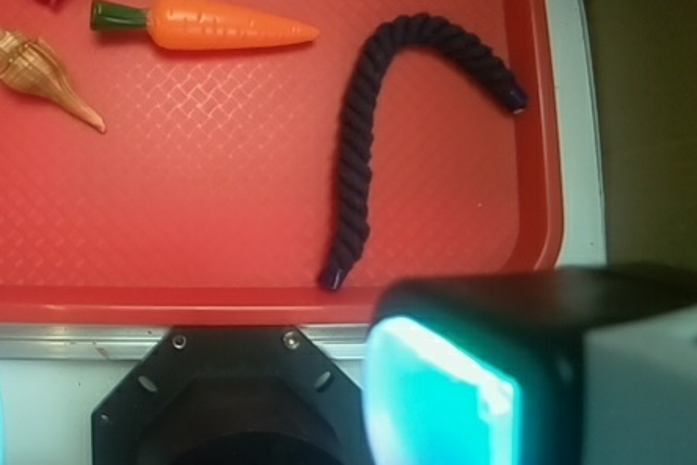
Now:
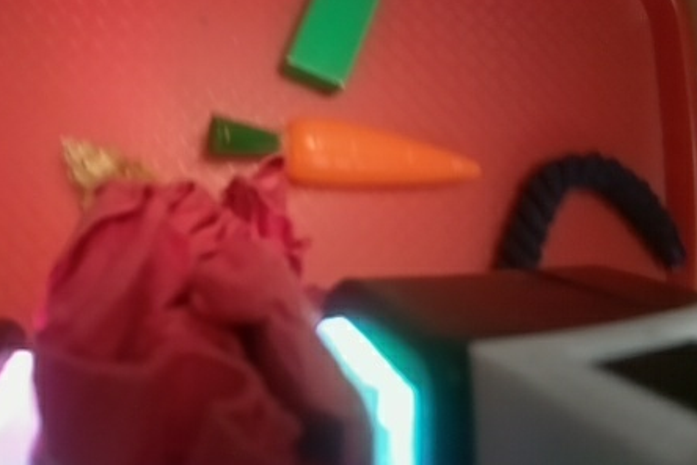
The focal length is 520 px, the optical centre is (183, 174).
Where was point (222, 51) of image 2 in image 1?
out of view
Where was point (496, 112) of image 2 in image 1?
out of view
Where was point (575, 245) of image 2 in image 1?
[415, 95]
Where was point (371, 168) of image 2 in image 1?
[221, 33]
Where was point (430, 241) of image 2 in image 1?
[284, 95]
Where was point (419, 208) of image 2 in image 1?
[273, 69]
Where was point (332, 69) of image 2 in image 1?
out of view
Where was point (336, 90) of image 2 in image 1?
out of view
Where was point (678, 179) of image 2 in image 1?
[518, 36]
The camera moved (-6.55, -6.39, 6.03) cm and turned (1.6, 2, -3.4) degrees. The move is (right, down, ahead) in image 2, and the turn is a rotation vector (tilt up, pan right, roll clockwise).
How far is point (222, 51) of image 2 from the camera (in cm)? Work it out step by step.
In image 1: out of view, so can't triangulate
Estimated depth ≈ 24.4 cm
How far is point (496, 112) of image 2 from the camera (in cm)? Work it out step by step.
In image 1: out of view, so can't triangulate
Estimated depth ≈ 24.6 cm
